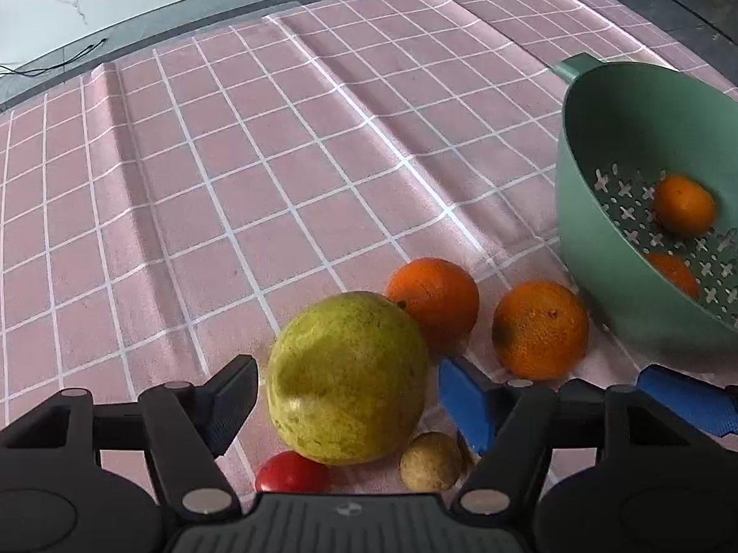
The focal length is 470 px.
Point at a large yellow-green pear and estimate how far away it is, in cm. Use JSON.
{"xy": [350, 364], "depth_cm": 15.4}
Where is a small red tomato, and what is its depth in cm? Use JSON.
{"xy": [290, 472], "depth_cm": 16.5}
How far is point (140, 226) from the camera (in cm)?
26.0
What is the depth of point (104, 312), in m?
0.228
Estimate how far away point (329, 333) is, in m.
0.161
